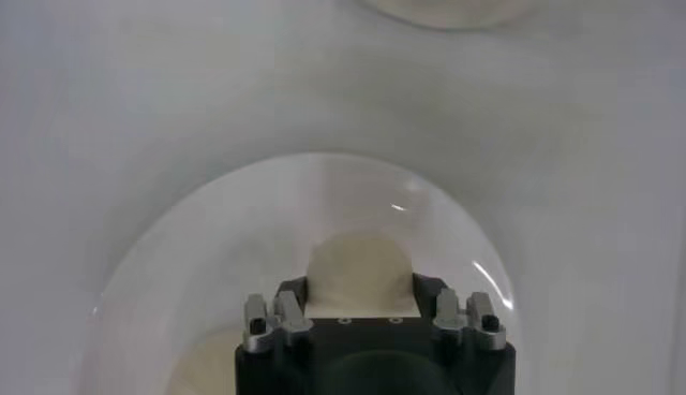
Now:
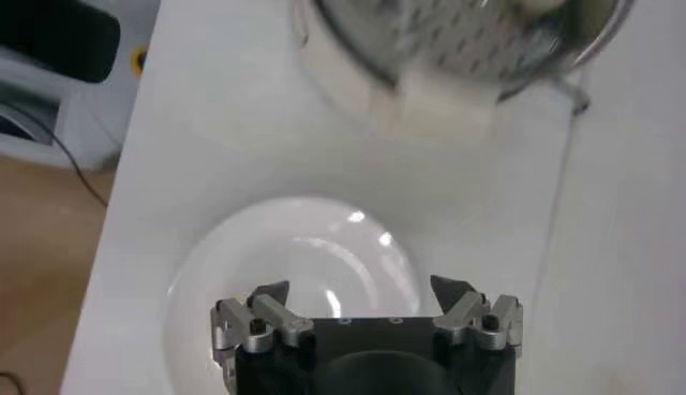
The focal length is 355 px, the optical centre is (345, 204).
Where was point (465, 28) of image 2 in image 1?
out of view
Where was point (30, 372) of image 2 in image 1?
out of view
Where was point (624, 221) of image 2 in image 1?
out of view
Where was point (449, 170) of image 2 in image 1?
[536, 93]
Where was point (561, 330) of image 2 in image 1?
out of view
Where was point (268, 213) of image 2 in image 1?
[251, 184]
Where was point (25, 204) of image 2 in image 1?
out of view
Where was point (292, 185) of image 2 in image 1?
[289, 137]
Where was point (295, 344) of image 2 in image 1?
on the gripper
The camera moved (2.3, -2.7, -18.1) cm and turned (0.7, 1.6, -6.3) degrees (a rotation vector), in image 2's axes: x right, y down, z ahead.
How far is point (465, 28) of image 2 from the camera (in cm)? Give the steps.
Same point in image 1: out of view, so can't triangulate
Estimated depth ≈ 33.3 cm
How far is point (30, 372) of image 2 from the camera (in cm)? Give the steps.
Same point in image 1: out of view, so can't triangulate
Estimated depth ≈ 101.1 cm
